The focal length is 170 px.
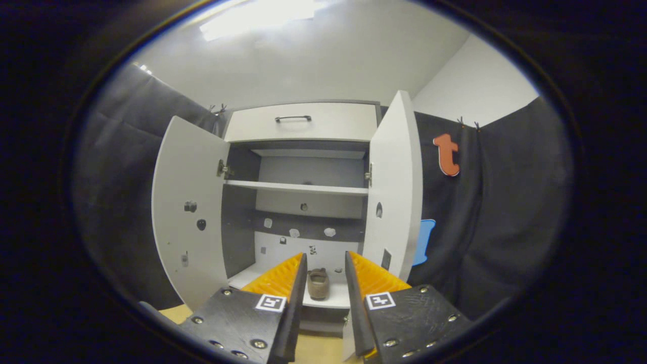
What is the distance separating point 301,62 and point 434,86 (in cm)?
178.1

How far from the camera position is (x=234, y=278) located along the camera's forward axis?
0.511 meters

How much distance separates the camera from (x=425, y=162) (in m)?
0.720

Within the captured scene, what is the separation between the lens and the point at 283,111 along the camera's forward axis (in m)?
0.493

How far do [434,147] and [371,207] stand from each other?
668mm

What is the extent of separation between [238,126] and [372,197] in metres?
0.523

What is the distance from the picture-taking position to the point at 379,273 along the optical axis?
0.335 ft

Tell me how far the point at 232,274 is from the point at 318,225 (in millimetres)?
467

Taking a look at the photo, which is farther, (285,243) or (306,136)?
(285,243)

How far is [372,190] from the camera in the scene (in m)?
0.391

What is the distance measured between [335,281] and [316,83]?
97.83 inches

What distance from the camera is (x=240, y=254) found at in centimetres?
59.9

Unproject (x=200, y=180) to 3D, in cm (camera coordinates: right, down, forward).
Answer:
(-35.8, -1.8, 37.7)

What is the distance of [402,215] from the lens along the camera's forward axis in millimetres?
196

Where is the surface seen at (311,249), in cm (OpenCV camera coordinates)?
(-5.8, 34.0, 70.9)

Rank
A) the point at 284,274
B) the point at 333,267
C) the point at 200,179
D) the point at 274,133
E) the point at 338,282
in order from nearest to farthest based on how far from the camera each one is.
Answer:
the point at 284,274, the point at 200,179, the point at 274,133, the point at 338,282, the point at 333,267

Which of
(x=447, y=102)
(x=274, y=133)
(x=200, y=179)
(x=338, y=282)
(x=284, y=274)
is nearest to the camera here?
(x=284, y=274)

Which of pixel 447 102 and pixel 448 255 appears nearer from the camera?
pixel 448 255

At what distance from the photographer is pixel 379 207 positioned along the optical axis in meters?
0.312

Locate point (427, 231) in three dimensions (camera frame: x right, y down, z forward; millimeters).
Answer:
(530, 266, 687)

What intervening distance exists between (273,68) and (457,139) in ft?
6.958

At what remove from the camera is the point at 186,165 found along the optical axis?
316 millimetres

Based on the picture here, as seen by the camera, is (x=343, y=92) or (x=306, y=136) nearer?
(x=306, y=136)
